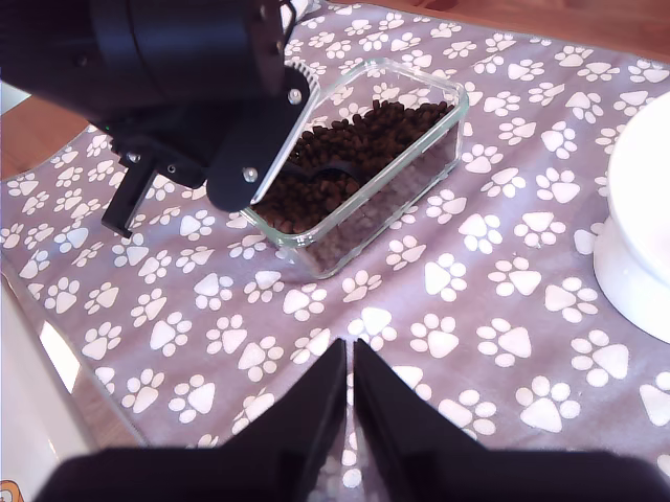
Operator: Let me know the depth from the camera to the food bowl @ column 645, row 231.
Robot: 25.1 centimeters
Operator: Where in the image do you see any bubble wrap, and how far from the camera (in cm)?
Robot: can't see any bubble wrap
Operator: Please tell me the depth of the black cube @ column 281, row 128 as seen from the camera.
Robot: black cube not visible
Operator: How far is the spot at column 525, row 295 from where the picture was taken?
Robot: 31.3 centimeters
